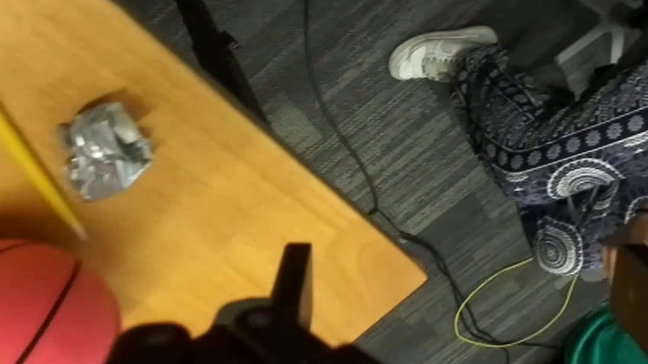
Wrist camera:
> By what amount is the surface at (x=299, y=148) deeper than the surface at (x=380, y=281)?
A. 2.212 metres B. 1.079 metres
B. 1.079 metres
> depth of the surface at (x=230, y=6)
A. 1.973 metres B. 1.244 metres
B. 1.244 metres
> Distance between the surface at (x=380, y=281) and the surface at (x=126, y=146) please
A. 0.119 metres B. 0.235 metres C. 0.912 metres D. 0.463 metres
B. 0.235 metres
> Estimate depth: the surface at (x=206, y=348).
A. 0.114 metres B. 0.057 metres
A. 0.114 metres
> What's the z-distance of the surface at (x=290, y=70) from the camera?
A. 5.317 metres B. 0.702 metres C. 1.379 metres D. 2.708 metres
C. 1.379 metres
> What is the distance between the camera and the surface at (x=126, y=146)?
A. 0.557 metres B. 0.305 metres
B. 0.305 metres
